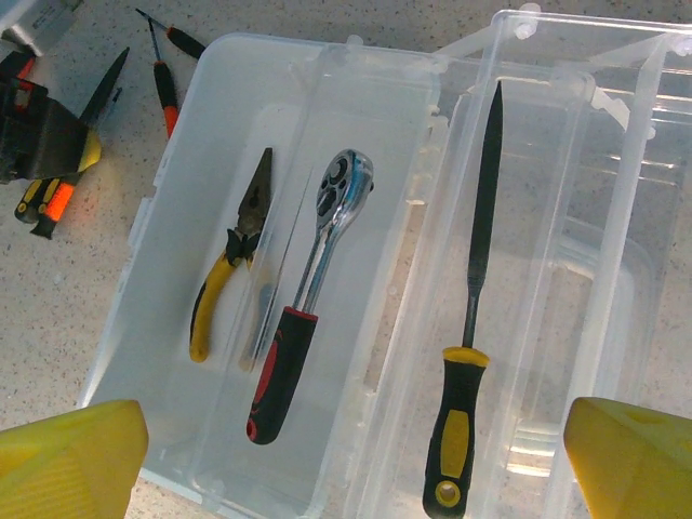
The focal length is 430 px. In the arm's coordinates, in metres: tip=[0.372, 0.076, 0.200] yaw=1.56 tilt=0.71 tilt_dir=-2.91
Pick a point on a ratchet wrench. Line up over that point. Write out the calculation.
Ratchet wrench: at (344, 189)
Spot straight below the gripper: (411, 380)
Error right in the image ≈ -0.022 m
Error up in the image ≈ 0.094 m
Image right, in the arm's axes = (cos(yaw), sin(yaw)) = (cos(1.56), sin(1.56)) = (0.011, 1.000)
Image up, in the arm's axes = (-sin(yaw), cos(yaw)) = (-1.000, 0.011)
Move = error right × image right + error up × image up = -0.022 × (0.011, 1.000) + 0.094 × (-1.000, 0.011) = (-0.094, -0.021) m
Goal = tip + move = (0.372, 0.076) + (-0.094, -0.021) = (0.278, 0.055) m
Distance to move = √((-0.094)² + (-0.021)²) = 0.096 m
Already lined up (within 0.02 m)? 0.096 ≥ 0.02, so no
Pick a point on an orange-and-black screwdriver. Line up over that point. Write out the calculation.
Orange-and-black screwdriver: at (162, 72)
Spot straight below the gripper: (411, 380)
Error right in the image ≈ -0.197 m
Error up in the image ≈ 0.250 m
Image right, in the arm's axes = (cos(yaw), sin(yaw)) = (cos(1.56), sin(1.56)) = (0.011, 1.000)
Image up, in the arm's axes = (-sin(yaw), cos(yaw)) = (-1.000, 0.011)
Move = error right × image right + error up × image up = -0.197 × (0.011, 1.000) + 0.250 × (-1.000, 0.011) = (-0.252, -0.194) m
Goal = tip + move = (0.372, 0.076) + (-0.252, -0.194) = (0.120, -0.118) m
Distance to move = √((-0.252)² + (-0.194)²) = 0.318 m
Already lined up (within 0.02 m)? 0.318 ≥ 0.02, so no
